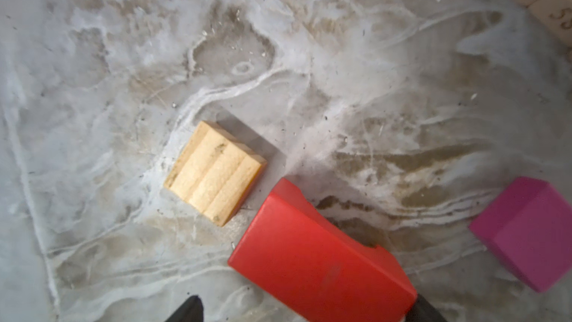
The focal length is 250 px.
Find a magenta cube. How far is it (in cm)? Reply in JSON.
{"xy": [534, 233], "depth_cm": 9.6}
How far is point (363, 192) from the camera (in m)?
0.11
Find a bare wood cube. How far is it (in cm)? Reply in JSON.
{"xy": [217, 170], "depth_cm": 10.1}
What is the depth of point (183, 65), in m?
0.11
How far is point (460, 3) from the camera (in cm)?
10.4
